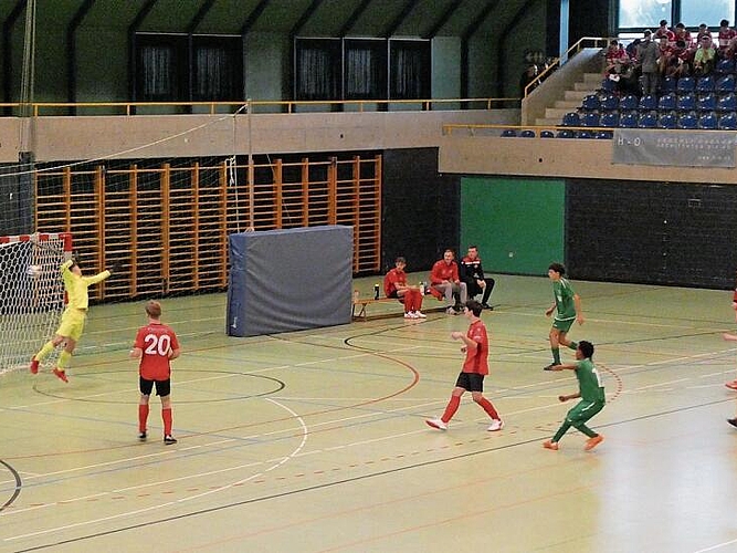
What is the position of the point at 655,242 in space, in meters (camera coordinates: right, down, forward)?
(7.06, -0.83, 37.33)

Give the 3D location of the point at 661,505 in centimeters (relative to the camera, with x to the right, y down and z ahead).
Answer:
(292, 229, 1518)

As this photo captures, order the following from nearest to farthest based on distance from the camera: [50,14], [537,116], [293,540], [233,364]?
[293,540] → [233,364] → [50,14] → [537,116]

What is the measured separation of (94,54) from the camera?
3498cm

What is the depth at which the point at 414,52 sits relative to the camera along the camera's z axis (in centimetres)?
4278

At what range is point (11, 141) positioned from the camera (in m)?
30.8

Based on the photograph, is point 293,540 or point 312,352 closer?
point 293,540

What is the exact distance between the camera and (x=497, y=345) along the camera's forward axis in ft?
89.0

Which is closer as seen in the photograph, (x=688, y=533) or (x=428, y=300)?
(x=688, y=533)

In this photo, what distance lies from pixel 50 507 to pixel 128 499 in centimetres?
81

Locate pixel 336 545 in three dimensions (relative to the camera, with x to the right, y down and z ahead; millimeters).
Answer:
(-288, 2421, 13672)

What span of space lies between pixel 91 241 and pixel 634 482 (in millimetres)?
18906

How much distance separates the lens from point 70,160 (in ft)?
105

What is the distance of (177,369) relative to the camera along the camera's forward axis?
24.4 m

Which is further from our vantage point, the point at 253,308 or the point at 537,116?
the point at 537,116

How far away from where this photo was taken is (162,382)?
60.1 ft

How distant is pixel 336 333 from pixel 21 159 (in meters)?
7.61

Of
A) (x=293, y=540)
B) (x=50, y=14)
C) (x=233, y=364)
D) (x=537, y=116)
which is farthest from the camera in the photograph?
(x=537, y=116)

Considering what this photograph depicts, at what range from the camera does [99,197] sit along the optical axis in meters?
32.6

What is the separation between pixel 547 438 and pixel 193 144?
17.2m

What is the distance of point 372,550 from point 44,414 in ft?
27.3

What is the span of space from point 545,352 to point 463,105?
18886mm

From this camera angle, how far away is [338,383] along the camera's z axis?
22985mm
